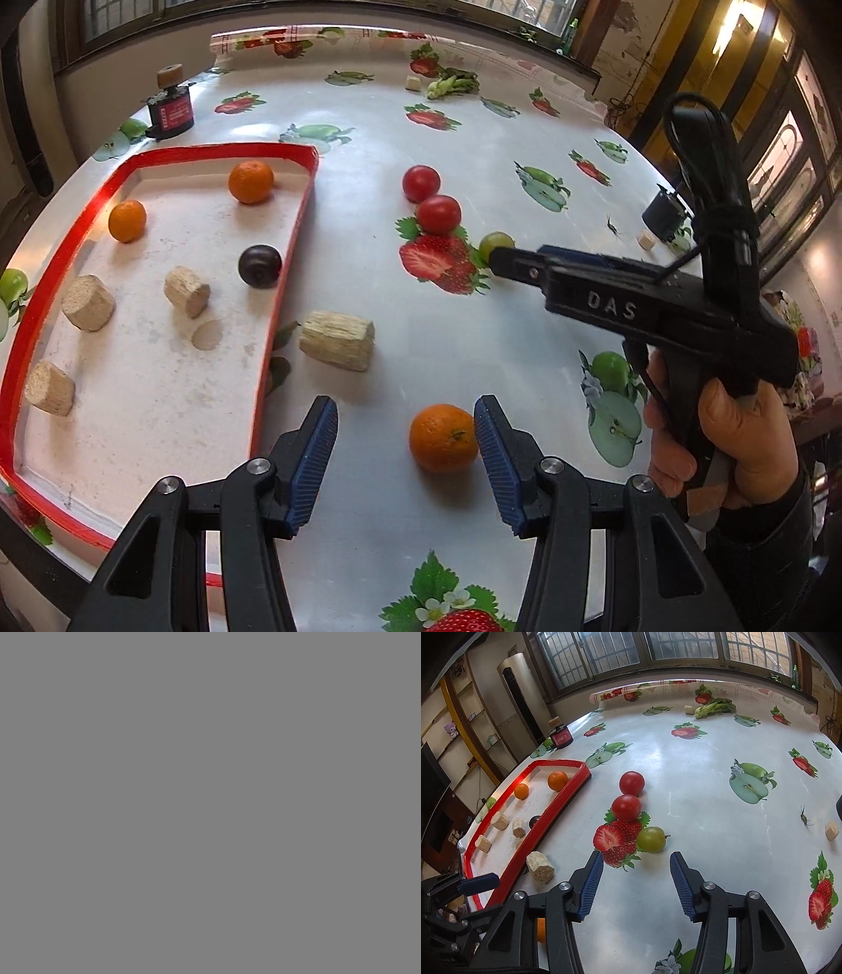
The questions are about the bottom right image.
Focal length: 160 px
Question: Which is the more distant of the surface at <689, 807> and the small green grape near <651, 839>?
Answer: the surface at <689, 807>

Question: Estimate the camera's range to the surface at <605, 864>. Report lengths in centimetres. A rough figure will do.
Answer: about 16 cm

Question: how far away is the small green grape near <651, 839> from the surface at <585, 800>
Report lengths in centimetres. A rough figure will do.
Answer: about 13 cm

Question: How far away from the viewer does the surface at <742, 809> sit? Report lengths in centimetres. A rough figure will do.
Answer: about 16 cm

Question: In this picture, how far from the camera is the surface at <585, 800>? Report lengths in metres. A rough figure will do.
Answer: about 0.23 m

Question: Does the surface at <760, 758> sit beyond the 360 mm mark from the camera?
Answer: no

